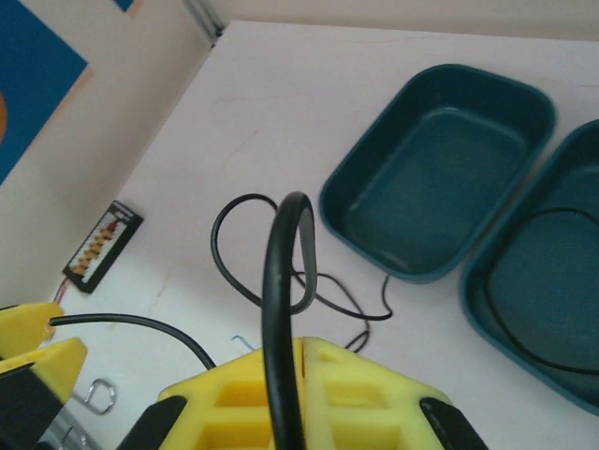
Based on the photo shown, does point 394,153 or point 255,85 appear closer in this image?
point 394,153

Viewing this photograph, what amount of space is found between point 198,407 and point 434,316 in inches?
14.23

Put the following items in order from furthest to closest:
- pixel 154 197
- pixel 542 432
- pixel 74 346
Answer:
pixel 154 197
pixel 542 432
pixel 74 346

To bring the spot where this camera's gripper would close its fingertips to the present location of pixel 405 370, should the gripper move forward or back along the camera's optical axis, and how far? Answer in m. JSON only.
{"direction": "forward", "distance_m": 0.276}

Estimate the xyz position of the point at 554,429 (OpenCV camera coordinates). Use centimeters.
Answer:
(21.9, 17.4, 31.1)

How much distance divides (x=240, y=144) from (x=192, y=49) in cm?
31.3

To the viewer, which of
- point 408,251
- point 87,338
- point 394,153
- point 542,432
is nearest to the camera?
point 542,432

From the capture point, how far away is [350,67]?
55.7 centimetres

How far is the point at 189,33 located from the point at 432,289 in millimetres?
668

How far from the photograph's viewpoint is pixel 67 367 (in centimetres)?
24.5

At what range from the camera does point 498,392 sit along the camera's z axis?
0.335 m

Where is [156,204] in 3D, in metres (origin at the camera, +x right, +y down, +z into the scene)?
(-0.227, -0.033, 0.592)

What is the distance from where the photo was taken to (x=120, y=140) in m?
0.676

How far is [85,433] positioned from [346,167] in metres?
0.475

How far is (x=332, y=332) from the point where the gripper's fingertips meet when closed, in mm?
331

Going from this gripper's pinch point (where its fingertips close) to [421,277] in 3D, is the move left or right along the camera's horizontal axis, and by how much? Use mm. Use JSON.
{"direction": "right", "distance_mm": 112}

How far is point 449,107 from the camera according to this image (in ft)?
1.505

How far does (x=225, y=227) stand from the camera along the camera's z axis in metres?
0.523

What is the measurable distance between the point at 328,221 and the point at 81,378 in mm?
413

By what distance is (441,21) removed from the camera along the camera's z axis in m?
0.516

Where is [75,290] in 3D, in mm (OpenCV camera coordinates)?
(-354, 104, 582)

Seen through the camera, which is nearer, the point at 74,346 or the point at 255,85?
the point at 74,346

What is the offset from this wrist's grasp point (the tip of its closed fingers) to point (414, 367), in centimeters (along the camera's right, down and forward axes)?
(11.6, 10.9, 27.4)

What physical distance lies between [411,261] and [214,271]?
0.844ft

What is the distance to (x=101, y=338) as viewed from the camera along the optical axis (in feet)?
1.723

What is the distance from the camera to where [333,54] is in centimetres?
58.1

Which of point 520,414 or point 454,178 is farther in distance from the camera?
point 454,178
